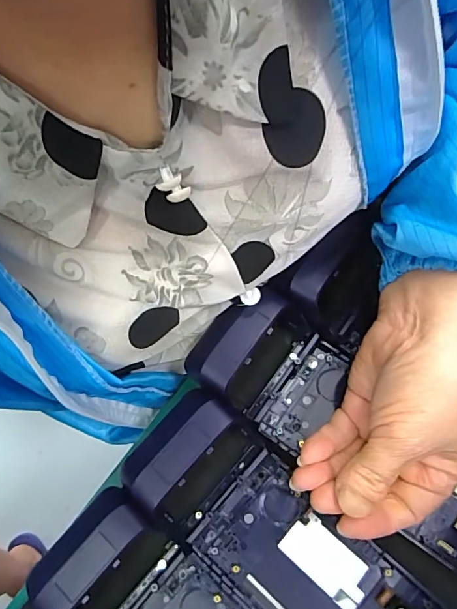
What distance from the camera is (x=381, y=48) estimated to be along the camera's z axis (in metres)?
0.190

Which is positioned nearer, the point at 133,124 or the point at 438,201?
the point at 133,124

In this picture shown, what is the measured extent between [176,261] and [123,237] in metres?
0.030

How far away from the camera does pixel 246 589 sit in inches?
10.27

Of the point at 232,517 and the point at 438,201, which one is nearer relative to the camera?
the point at 438,201

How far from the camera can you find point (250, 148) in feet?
0.676

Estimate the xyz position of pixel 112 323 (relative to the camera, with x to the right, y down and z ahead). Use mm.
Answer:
(-62, 11, 229)

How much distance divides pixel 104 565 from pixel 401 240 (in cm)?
24.3

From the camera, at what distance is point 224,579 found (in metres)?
0.262

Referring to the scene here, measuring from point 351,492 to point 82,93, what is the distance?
0.229m

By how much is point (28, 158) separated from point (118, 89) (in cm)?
4.6

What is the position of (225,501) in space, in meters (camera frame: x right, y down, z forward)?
(-0.002, 0.135, 0.285)

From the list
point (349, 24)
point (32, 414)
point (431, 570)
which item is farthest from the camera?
point (32, 414)

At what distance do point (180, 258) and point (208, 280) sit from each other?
0.079ft

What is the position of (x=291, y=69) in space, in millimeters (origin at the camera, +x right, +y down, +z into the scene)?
(27, -101, 203)

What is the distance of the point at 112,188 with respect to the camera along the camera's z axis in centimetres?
20.3

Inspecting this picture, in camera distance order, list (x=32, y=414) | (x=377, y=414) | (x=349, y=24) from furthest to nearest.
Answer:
1. (x=32, y=414)
2. (x=377, y=414)
3. (x=349, y=24)

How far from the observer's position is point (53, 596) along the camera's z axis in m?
0.226

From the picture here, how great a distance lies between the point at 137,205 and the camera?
21.1cm

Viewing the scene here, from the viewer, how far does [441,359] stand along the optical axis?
0.725ft

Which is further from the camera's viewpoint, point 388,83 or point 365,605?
point 365,605

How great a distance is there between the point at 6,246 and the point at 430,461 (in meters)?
0.242

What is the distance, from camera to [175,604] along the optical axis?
0.259m
